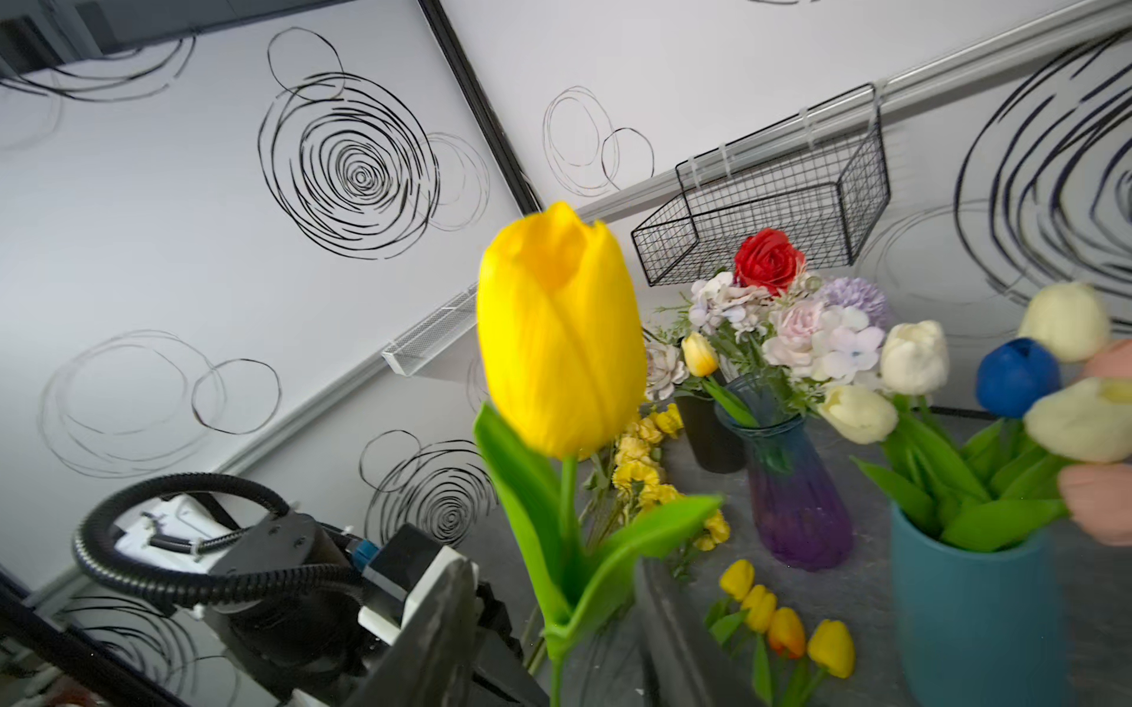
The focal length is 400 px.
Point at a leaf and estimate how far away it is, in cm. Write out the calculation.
Pixel: (988, 526)
Edges: (997, 500), (1009, 544)
Size in pixels = √((1009 − 997)² + (544 − 500)²) = 46 px
Real size ≈ 2.6 cm
Distance = focal length × real size ÷ size in pixels = 400 × 2.6 ÷ 46 = 22.6 cm
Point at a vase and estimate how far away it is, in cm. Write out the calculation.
Pixel: (803, 524)
Edges: (735, 380), (824, 568)
Size in pixels = √((824 − 735)² + (568 − 380)²) = 208 px
Real size ≈ 23.1 cm
Distance = focal length × real size ÷ size in pixels = 400 × 23.1 ÷ 208 = 44.4 cm
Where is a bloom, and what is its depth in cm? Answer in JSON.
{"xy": [1020, 374], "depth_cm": 21.6}
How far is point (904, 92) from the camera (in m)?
0.42
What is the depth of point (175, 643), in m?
0.64
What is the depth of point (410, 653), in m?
0.06
